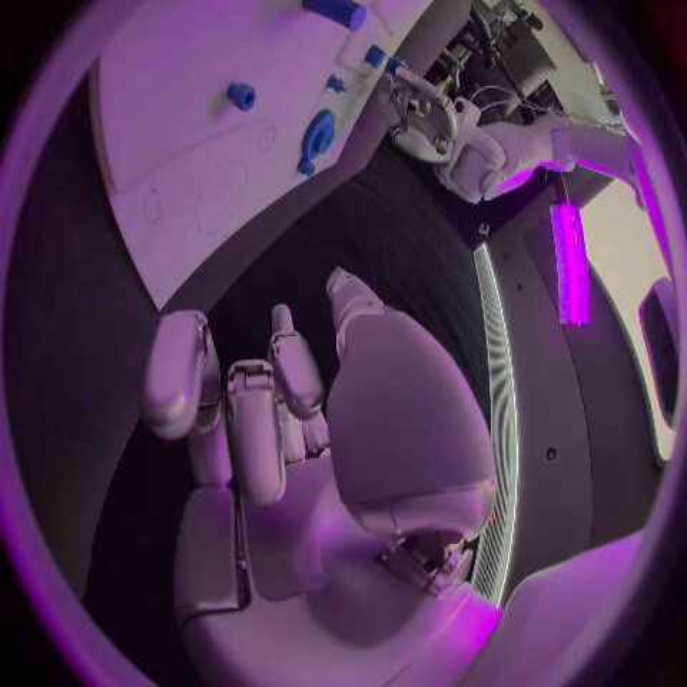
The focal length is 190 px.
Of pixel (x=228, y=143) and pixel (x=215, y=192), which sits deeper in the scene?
Pixel (x=215, y=192).
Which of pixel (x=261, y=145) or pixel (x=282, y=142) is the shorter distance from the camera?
Pixel (x=261, y=145).
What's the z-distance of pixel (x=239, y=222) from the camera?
19.1 centimeters.
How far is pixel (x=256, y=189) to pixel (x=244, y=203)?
2.0 centimeters.
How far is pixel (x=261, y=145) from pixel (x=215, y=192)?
5.8 centimeters.
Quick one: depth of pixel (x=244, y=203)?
17.8 centimeters.
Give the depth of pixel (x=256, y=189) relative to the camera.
18.2 centimeters.
